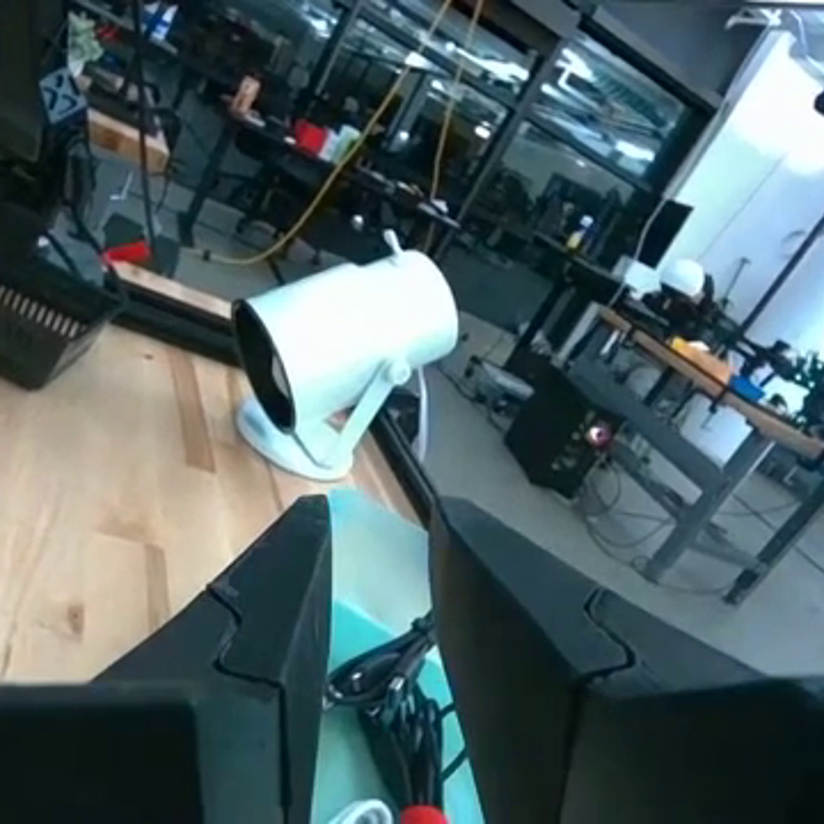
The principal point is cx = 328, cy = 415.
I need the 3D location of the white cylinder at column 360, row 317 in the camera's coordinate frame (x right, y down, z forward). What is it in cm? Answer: 2.5, -6.8, 54.4
